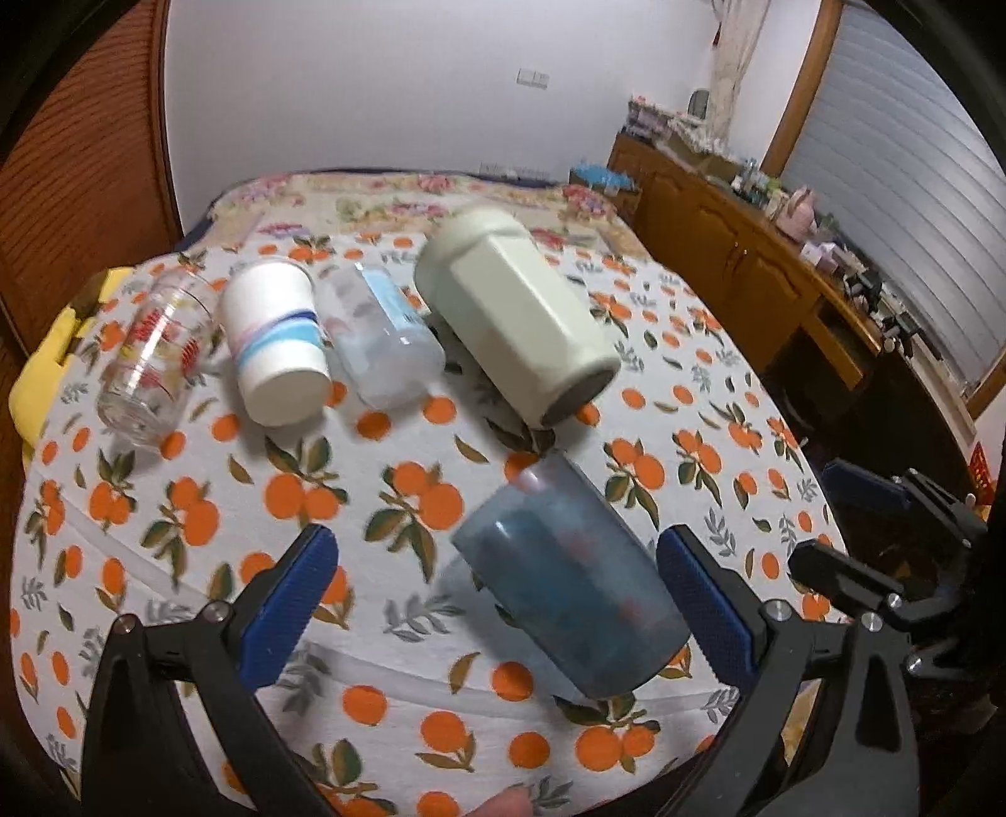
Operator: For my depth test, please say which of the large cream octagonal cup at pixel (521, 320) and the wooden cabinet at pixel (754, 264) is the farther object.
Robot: the wooden cabinet
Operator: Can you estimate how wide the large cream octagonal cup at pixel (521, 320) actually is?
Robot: 0.075 m
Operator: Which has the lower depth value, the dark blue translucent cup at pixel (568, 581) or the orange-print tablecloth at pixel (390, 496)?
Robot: the dark blue translucent cup
